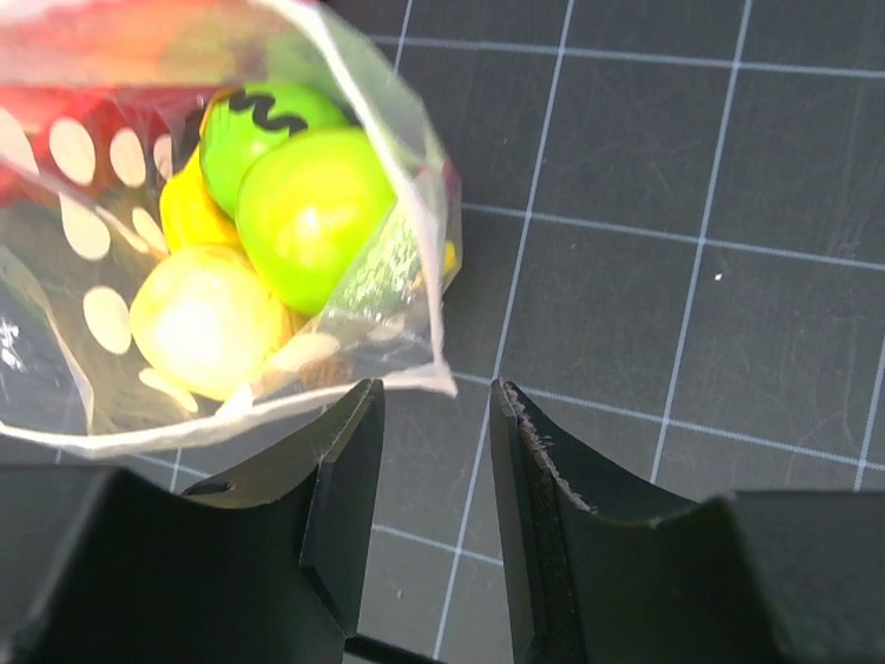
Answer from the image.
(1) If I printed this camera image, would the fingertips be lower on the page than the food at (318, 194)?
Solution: yes
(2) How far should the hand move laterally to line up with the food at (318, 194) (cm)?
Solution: 4.6 left
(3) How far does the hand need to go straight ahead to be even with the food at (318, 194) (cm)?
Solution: 9.0
